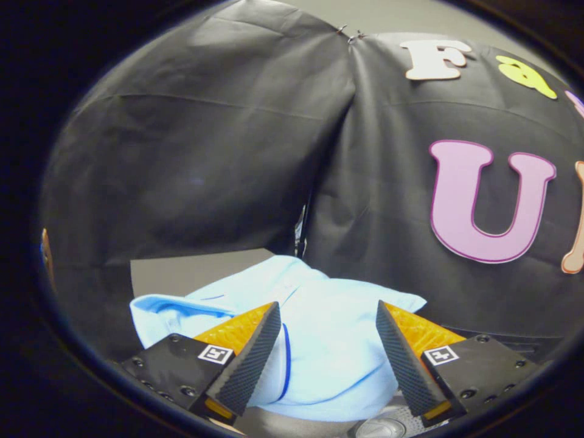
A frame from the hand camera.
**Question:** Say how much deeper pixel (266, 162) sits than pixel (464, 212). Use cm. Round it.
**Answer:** 13 cm

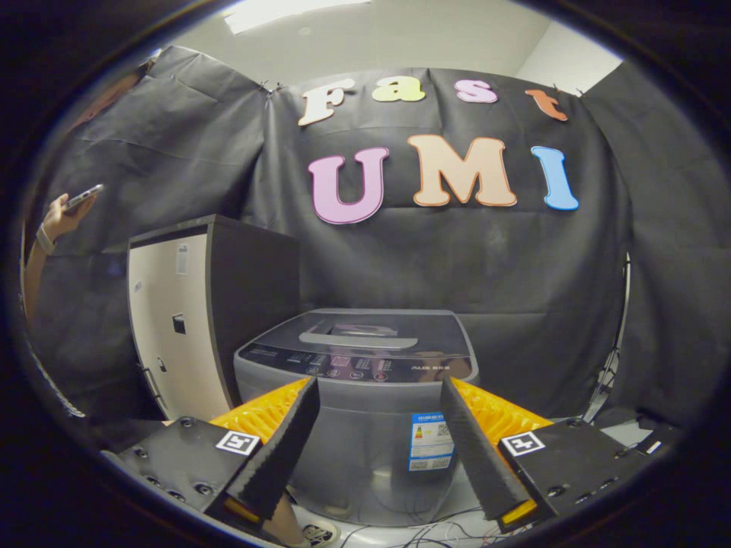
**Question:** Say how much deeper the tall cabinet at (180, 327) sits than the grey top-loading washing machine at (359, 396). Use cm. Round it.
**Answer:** 8 cm

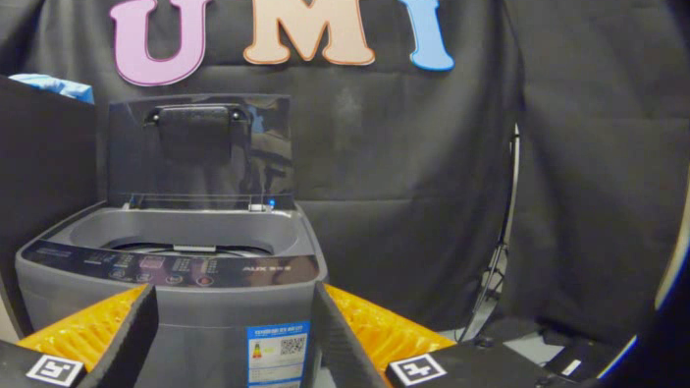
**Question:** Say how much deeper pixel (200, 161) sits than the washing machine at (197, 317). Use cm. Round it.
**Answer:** 26 cm

